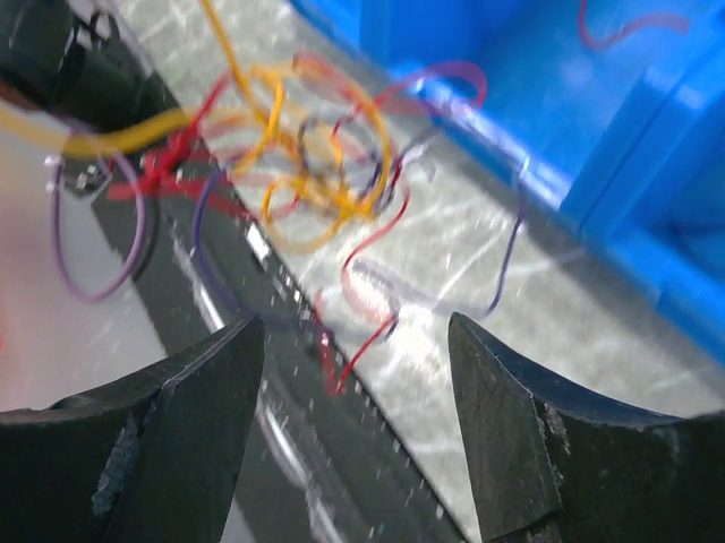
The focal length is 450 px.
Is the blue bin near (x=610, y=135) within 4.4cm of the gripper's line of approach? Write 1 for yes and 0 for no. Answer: 0
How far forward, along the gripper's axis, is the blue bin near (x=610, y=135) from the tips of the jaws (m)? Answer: 0.060m in the pointing direction.
